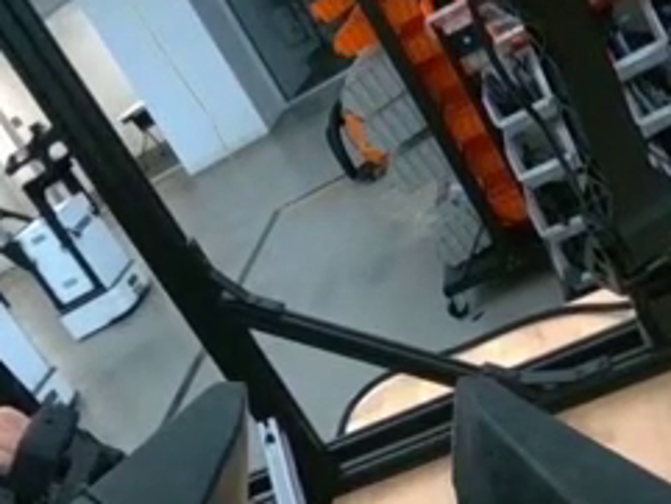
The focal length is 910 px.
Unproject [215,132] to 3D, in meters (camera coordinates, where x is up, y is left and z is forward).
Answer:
(0.830, 0.845, 6.206)

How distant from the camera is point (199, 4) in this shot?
19.664 ft

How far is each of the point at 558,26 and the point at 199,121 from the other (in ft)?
18.72

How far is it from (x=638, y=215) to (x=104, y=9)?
580.3cm

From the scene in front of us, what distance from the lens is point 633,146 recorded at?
2.290 feet

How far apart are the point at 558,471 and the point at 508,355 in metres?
0.88

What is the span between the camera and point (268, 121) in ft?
20.28

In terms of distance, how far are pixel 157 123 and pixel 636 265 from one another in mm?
5741

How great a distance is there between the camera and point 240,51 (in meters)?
6.09

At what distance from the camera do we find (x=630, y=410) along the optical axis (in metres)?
0.78

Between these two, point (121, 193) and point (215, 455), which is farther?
point (121, 193)

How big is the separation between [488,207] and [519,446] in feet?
10.08

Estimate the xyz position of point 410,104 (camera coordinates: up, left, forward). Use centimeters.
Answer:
(50.2, -24.7, 310.1)

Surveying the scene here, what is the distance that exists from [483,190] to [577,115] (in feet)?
8.01

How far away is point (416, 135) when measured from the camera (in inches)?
124.86

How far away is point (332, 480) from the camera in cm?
90.6

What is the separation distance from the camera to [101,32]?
19.803ft

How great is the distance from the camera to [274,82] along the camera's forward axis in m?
6.21

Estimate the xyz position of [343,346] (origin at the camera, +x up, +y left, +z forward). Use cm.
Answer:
(-8.8, -0.6, 83.8)
